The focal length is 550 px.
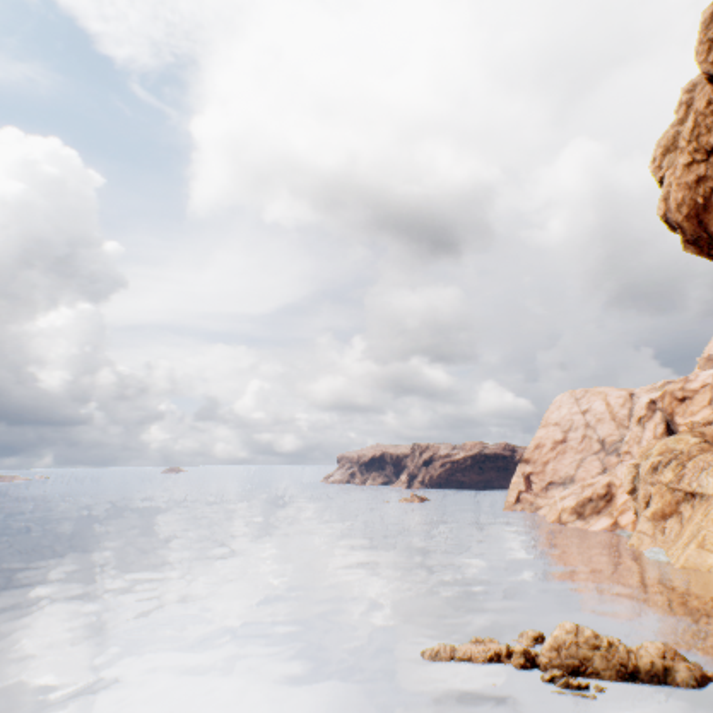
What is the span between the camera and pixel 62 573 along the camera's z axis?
6662 centimetres

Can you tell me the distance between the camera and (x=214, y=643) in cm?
4159

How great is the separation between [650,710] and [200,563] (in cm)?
5425

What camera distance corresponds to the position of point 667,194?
25.5 m

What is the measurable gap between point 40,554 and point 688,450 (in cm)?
9173

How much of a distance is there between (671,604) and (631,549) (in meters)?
27.3

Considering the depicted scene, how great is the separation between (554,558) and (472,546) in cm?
1275

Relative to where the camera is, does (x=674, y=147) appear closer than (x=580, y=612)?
Yes

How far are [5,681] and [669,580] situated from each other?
58.1m

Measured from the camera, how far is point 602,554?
70770mm

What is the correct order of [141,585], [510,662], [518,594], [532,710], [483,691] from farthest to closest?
1. [141,585]
2. [518,594]
3. [510,662]
4. [483,691]
5. [532,710]

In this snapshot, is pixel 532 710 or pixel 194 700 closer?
pixel 532 710

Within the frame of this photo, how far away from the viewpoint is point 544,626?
43.4m

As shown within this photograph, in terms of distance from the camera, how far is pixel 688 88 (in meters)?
27.1

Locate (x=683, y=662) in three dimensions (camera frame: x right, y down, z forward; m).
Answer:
(20.05, 18.59, 33.54)

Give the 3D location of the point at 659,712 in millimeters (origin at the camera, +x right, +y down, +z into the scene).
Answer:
(16118, 18725, 29286)

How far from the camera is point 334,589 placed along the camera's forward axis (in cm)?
5654

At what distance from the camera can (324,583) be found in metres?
58.7

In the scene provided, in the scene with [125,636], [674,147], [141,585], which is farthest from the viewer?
[141,585]

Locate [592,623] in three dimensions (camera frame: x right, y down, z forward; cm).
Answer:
(1894, 2110, 4393)

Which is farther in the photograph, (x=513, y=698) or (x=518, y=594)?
(x=518, y=594)

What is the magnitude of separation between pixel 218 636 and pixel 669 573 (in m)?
47.9

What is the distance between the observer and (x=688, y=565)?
203 feet
